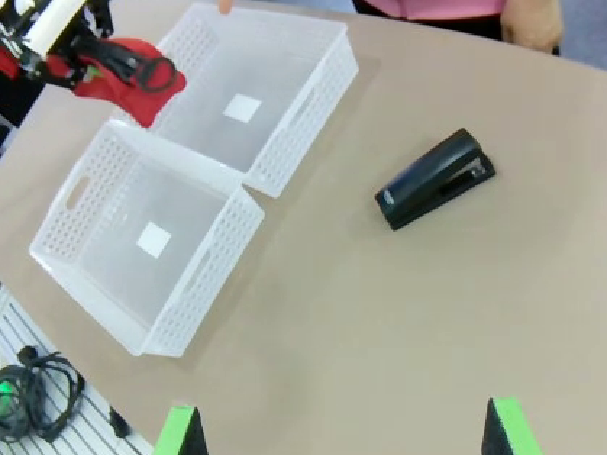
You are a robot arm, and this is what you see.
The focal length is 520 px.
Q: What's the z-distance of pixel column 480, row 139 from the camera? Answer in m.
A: 0.521 m
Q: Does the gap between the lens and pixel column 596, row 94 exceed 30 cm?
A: Yes
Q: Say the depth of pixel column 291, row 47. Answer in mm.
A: 673 mm
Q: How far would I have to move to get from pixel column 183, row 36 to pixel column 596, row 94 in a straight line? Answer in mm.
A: 560 mm
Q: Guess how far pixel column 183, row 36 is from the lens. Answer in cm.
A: 73.2 cm
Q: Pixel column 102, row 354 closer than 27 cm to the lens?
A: No
